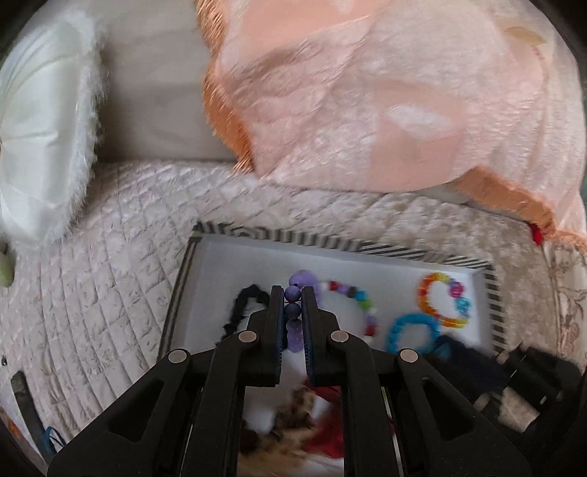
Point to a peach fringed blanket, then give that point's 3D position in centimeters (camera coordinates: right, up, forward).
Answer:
(385,95), at (9.5, 14.4, 17.7)

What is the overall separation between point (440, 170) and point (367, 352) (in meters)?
0.236

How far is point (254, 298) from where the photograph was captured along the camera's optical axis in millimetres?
183

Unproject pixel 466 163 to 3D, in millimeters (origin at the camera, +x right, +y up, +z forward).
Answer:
(203, 89, 191)

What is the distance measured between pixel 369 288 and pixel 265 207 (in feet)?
0.464

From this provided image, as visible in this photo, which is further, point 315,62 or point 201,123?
point 201,123

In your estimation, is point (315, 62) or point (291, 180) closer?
point (315, 62)

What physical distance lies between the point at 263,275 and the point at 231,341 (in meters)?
0.126

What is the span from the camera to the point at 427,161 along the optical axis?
20.6 centimetres

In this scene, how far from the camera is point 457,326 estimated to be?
185mm

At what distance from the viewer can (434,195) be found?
0.888 ft

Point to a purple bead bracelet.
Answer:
(294, 312)

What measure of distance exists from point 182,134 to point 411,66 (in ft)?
0.979

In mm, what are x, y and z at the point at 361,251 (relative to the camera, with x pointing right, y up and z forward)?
(66, -10, 201)

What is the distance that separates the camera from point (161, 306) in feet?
0.607

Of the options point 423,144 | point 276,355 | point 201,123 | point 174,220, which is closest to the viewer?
point 276,355

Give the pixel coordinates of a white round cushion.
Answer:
[40, 121]

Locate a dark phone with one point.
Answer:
[24,407]

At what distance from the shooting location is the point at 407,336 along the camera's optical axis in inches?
7.13

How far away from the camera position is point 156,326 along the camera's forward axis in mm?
176

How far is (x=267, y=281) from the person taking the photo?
0.656 feet
